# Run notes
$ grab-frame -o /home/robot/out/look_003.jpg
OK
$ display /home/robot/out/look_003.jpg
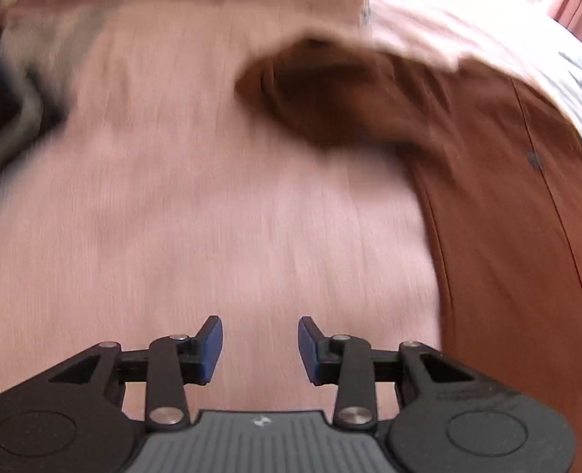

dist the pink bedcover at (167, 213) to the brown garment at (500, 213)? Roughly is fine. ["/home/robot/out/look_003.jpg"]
About 13 in
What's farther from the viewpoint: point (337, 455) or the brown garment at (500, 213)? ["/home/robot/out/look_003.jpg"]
The brown garment at (500, 213)
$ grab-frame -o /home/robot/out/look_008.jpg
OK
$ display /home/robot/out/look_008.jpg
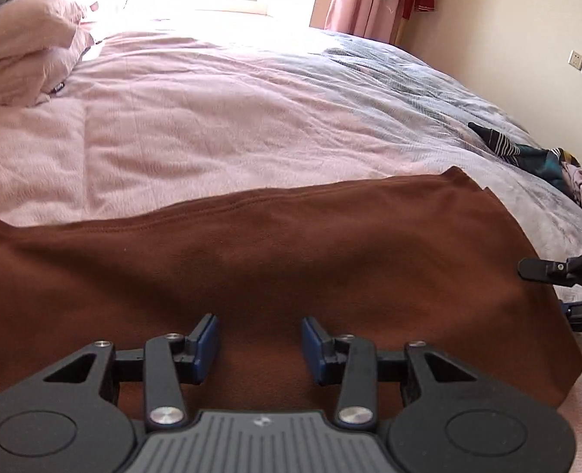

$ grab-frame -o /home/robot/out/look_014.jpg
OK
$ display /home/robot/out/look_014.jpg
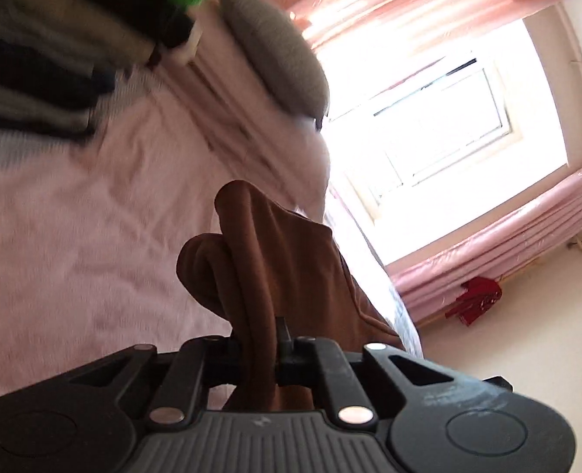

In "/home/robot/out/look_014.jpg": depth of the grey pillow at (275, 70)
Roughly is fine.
About 25 in
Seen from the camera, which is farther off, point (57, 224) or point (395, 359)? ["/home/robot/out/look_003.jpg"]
Point (57, 224)
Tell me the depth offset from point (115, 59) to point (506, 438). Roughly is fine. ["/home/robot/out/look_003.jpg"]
About -11 in
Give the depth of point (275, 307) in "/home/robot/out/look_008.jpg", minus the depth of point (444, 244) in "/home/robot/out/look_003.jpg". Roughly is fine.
-4 in
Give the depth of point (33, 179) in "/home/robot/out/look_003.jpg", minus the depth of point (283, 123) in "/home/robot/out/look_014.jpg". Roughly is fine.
-17 in
